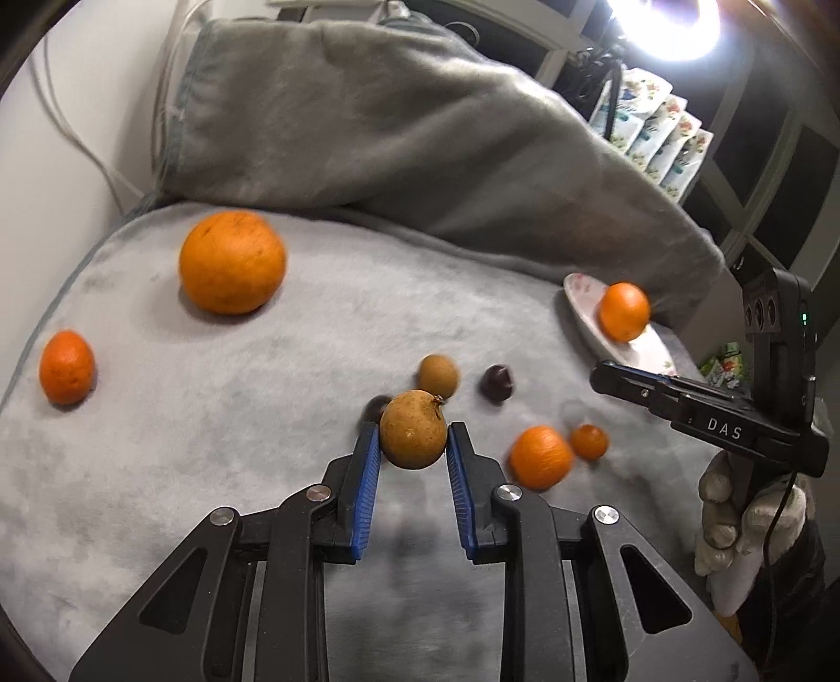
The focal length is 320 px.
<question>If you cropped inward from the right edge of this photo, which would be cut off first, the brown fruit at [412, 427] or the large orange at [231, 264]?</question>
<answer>the brown fruit</answer>
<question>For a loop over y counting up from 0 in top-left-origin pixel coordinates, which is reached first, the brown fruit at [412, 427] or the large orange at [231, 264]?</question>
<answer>the large orange</answer>
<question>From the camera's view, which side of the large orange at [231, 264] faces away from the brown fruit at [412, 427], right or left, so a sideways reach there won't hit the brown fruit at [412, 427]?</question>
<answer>left</answer>
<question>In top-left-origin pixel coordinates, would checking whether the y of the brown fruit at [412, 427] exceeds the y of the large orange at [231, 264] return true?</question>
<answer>yes</answer>
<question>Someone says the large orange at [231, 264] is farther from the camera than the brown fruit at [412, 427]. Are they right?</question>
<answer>yes</answer>
